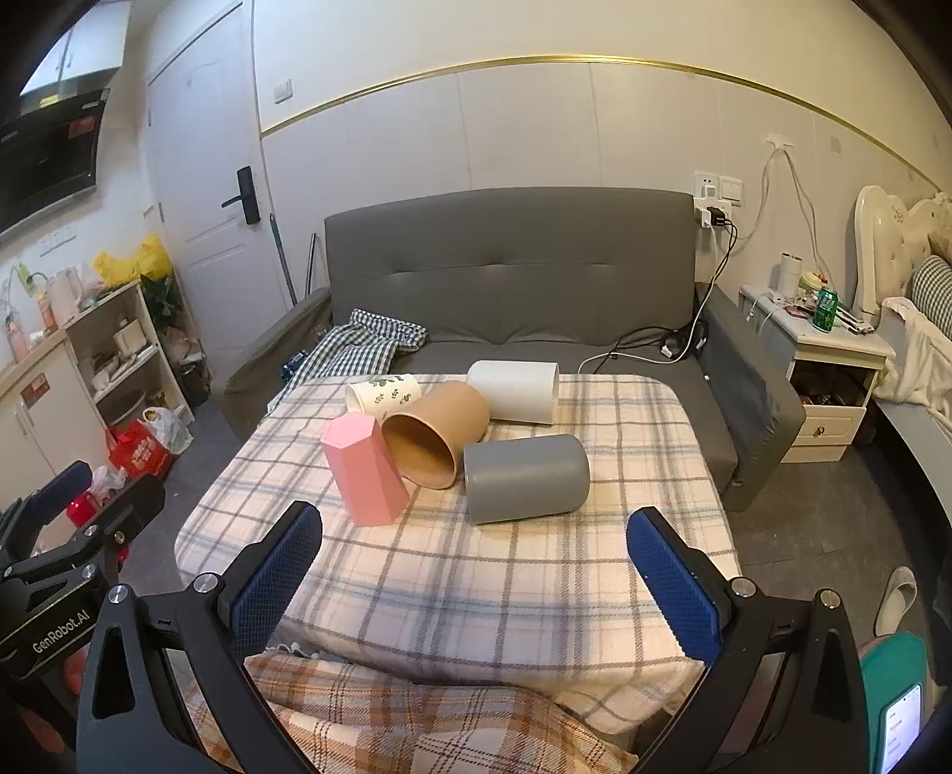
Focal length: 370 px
Taking the grey cup at pixel 527,477 as reference, the pink hexagonal cup at pixel 372,487 appears on the left side in the photo.
Seen from the camera, the offset of the brown cup at pixel 451,406 from the pink hexagonal cup at pixel 372,487 is 7cm right, 7cm up and 4cm forward.
